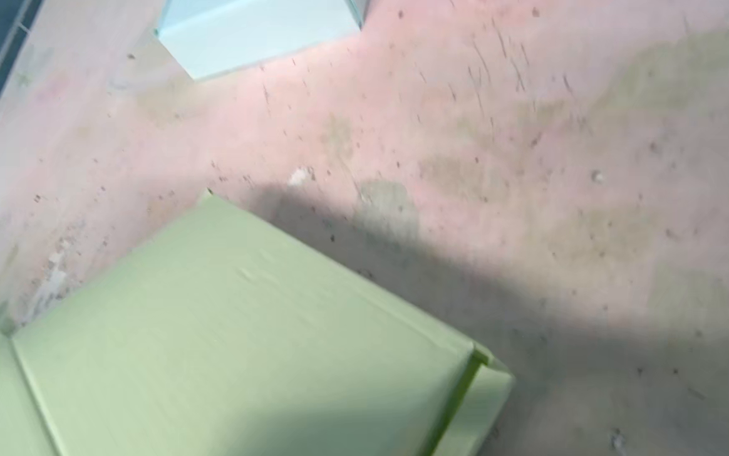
Please tell me the depth of the green box near x=226, y=388 as seen from the camera. Use centimeters.
Answer:
12.5 cm
For this image, determine the depth of the surface at x=240, y=297. Use centimeters.
Answer:
15.2 cm
Estimate how far the green box near x=226, y=388 lies from the surface at x=229, y=195 in the physical scene. Use centimeters.
Answer:
16.3 cm
Please report the distance between the lens and the surface at x=3, y=313. Use centimeters.
Answer:
34.4 cm
What distance separates the surface at x=565, y=187 from the camera? Use centimeters.
Answer:
18.1 cm
How far away from the viewer does the surface at x=229, y=195 sit? Use centimeters.
Answer:
26.7 cm
